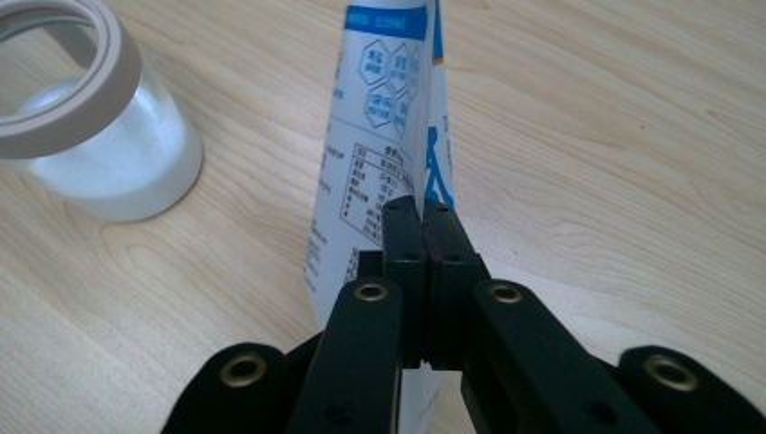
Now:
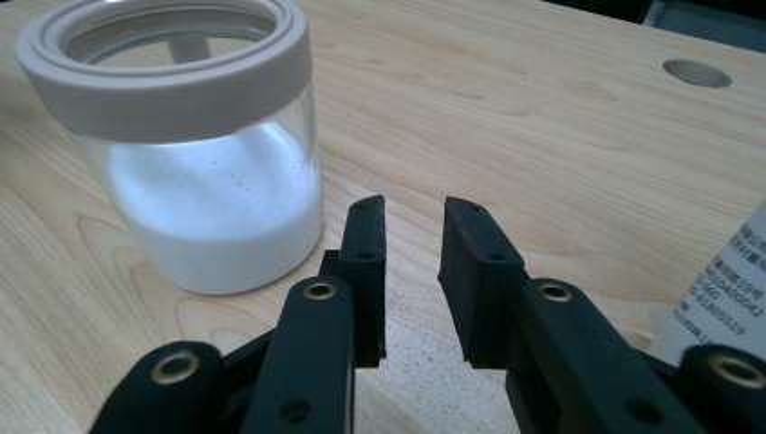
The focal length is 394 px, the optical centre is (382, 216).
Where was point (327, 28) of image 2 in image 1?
out of view
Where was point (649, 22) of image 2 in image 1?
out of view
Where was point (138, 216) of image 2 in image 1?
[46, 185]
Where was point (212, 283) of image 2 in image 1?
[119, 216]
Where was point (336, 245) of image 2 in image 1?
[213, 177]
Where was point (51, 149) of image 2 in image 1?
out of view
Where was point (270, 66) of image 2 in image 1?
[93, 99]
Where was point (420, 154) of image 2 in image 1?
[288, 85]
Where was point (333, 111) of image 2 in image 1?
[216, 38]
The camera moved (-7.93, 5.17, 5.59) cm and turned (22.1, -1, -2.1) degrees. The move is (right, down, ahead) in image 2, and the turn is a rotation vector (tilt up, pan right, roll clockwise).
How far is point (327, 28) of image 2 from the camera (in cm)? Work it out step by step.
Same point in image 1: out of view, so can't triangulate
Depth by eye ≈ 34.8 cm
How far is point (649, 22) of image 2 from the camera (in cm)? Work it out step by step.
Same point in image 1: out of view, so can't triangulate
Depth by eye ≈ 128.6 cm
